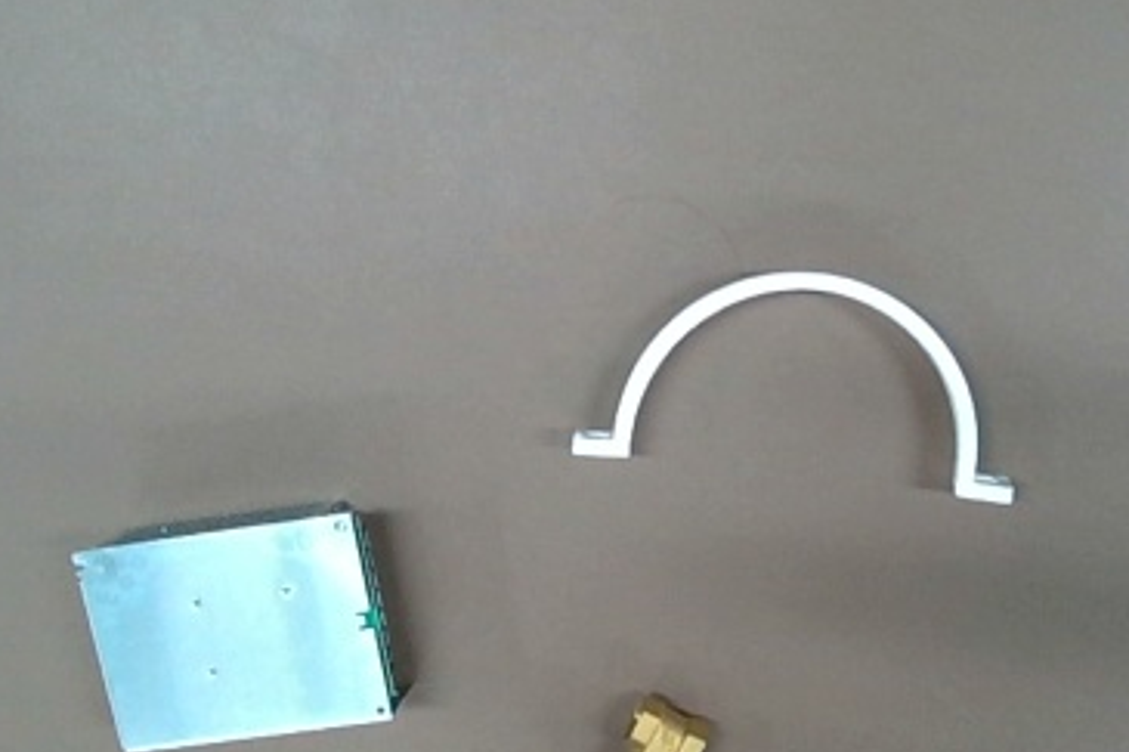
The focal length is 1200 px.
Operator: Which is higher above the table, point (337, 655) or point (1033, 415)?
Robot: Point (337, 655)
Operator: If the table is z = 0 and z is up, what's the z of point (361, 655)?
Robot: 3.6cm
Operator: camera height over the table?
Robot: 54.8cm
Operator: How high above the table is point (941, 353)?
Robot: 2.5cm
